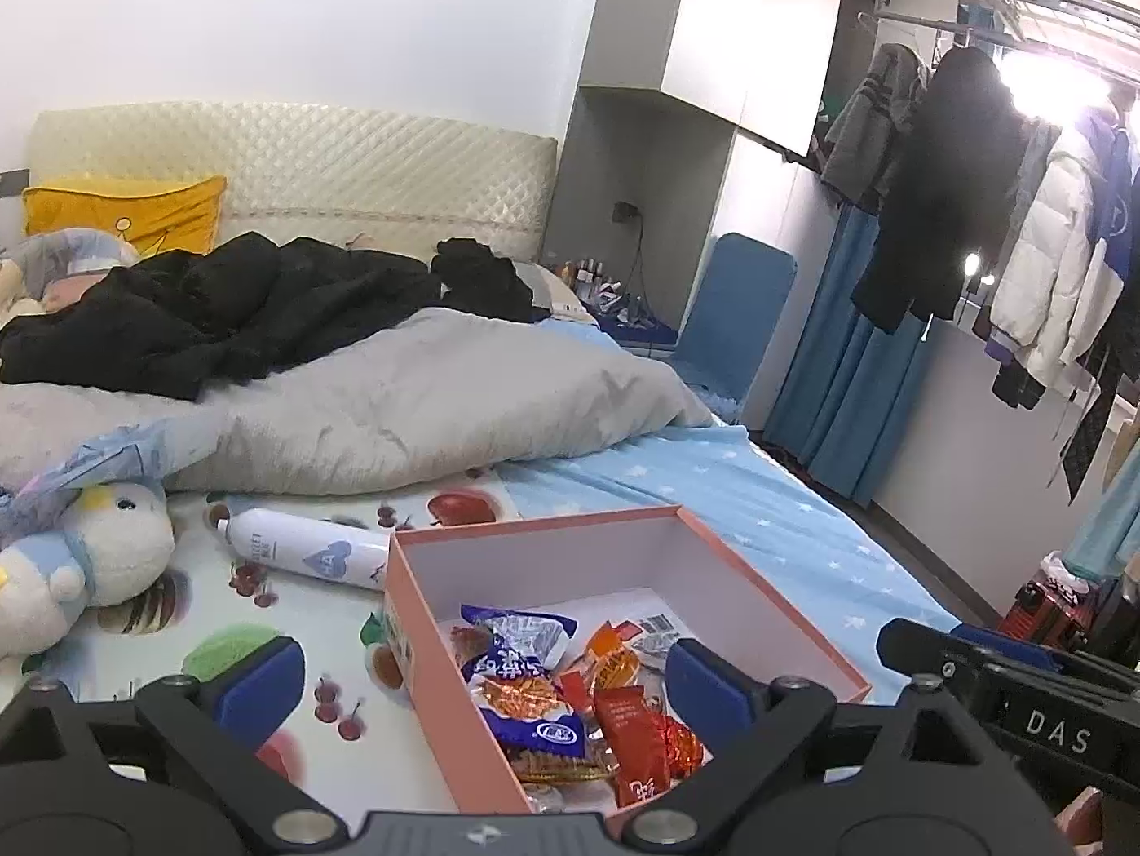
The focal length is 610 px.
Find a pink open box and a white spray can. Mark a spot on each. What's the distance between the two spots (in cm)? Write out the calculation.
Pink open box: at (757, 578), depth: about 56.5 cm
White spray can: at (309, 546), depth: about 60.3 cm
Gap in the image plane: about 45.3 cm
Depth gap = 60.3 - 56.5 = 3.8 cm
Straight-line distance = sqrt(gap in the image plane^2 + depth gap^2) = sqrt(45.3^2 + 3.8^2) = 45.5 cm
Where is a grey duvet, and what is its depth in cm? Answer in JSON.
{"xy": [325, 415], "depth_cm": 78.9}
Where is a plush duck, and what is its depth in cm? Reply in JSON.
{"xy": [72, 562], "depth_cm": 45.2}
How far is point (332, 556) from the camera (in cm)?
60.2
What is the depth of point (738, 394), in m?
1.89
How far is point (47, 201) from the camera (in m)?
1.30
